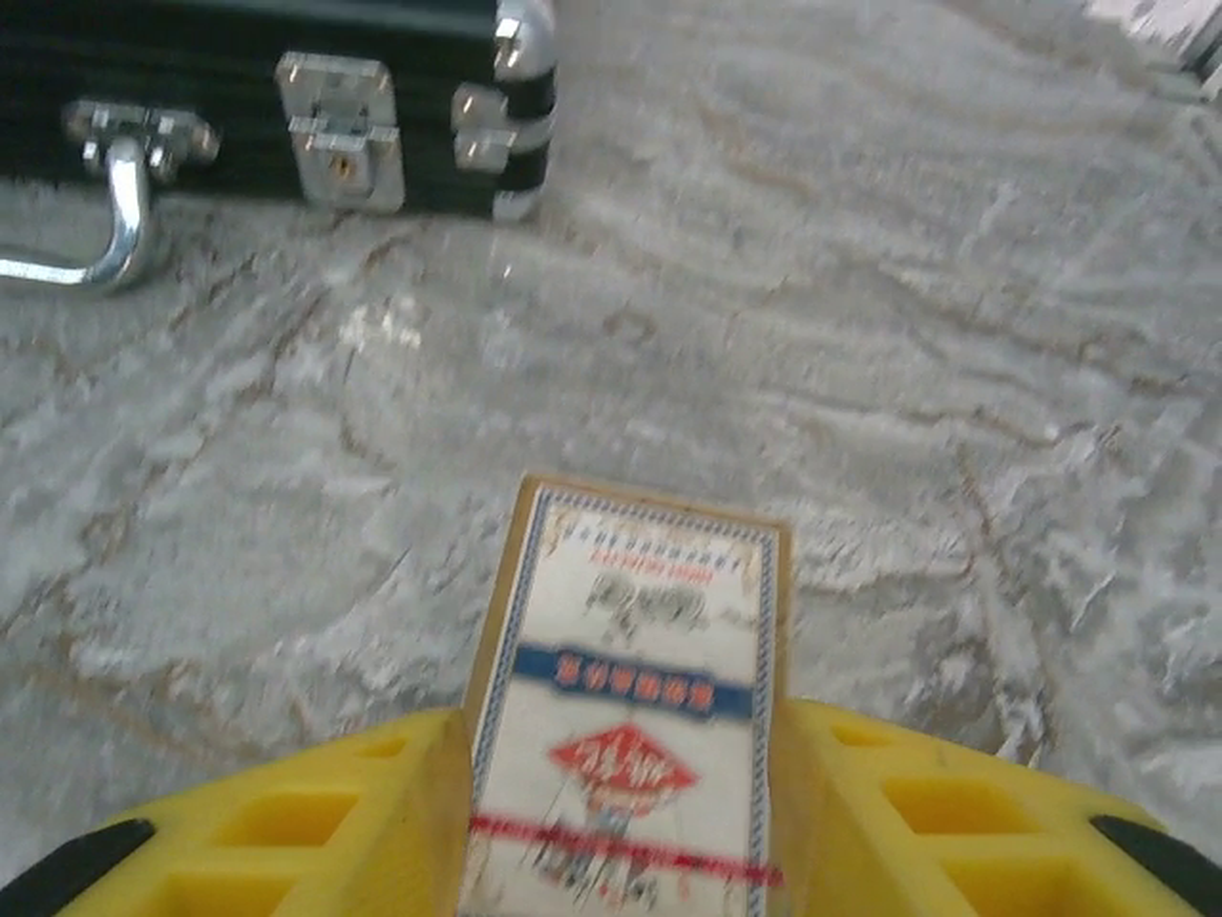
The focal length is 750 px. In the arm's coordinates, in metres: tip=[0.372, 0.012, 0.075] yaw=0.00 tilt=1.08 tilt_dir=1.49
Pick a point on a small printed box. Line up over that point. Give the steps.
Small printed box: pixel (650, 669)
Spot straight below the gripper: (591, 808)
Error right in the picture ≈ 0.010 m
Error up in the picture ≈ 0.024 m
Picture right, in the arm's axes = (cos(yaw), sin(yaw)) = (cos(0.00), sin(0.00)) = (1.000, 0.000)
Picture up, in the arm's axes = (-sin(yaw), cos(yaw)) = (0.000, 1.000)
Move = error right * picture right + error up * picture up = 0.010 * (1.000, 0.000) + 0.024 * (0.000, 1.000) = (0.010, 0.024) m
New position = tip + move = (0.372, 0.012) + (0.010, 0.024) = (0.382, 0.036) m
Distance to move = sqrt(0.010^2 + 0.024^2) = 0.026 m
Lined up before the move (within 0.02 m)? 0.026 >= 0.02, so no
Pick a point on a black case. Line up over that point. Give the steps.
Black case: pixel (251, 79)
Spot straight below the gripper: (591, 808)
Error right in the picture ≈ -0.086 m
Error up in the picture ≈ 0.153 m
Picture right, in the arm's axes = (cos(yaw), sin(yaw)) = (cos(0.00), sin(0.00)) = (1.000, 0.000)
Picture up, in the arm's axes = (-sin(yaw), cos(yaw)) = (0.000, 1.000)
Move = error right * picture right + error up * picture up = -0.086 * (1.000, 0.000) + 0.153 * (0.000, 1.000) = (-0.086, 0.153) m
New position = tip + move = (0.372, 0.012) + (-0.086, 0.153) = (0.286, 0.165) m
Distance to move = sqrt((-0.086)^2 + 0.153^2) = 0.176 m
Lined up before the move (within 0.02 m)? 0.176 >= 0.02, so no
